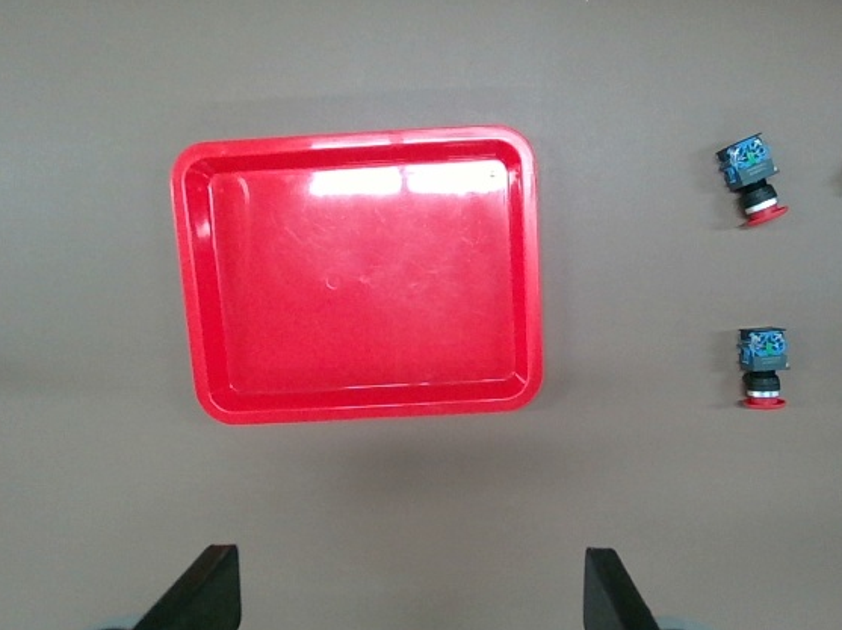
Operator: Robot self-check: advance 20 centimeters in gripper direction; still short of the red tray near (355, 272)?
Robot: Yes.
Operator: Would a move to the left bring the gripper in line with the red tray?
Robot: Yes.
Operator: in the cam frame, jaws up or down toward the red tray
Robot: The answer is up.
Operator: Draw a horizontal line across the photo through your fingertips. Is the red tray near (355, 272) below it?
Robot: No.
